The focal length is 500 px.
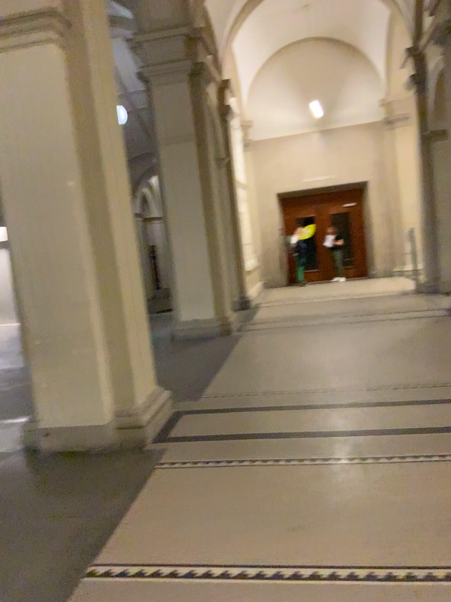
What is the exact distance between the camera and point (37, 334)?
3.86 meters

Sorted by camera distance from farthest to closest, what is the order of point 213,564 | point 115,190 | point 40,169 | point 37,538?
point 115,190 > point 40,169 > point 37,538 > point 213,564

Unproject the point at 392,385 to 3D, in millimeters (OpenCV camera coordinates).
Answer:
(1508, 785, 4574)

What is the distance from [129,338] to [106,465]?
3.35ft

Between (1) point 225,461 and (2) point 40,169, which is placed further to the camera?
(2) point 40,169

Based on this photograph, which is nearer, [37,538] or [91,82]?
[37,538]

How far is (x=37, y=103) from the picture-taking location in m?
3.62

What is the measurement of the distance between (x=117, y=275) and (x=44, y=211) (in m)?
0.73

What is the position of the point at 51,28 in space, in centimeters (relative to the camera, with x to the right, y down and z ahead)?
(-123, -191, 354)

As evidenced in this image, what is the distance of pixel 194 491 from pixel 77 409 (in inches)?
52.3

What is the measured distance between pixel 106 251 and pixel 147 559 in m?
2.30

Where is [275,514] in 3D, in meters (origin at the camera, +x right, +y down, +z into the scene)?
(0.26, 1.16, 2.70)

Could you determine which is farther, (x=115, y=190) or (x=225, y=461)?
(x=115, y=190)

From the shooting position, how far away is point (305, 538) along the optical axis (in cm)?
246

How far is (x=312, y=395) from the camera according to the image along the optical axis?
15.0 feet

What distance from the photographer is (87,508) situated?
3043 mm

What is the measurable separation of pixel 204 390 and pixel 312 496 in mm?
2259

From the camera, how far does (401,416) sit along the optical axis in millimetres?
3891

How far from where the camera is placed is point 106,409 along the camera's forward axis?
3.90m

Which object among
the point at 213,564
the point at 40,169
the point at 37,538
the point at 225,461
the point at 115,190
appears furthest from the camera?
the point at 115,190

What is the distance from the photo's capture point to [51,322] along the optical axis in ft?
12.5

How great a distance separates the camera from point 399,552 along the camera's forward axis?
2287mm

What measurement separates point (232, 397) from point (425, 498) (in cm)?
226
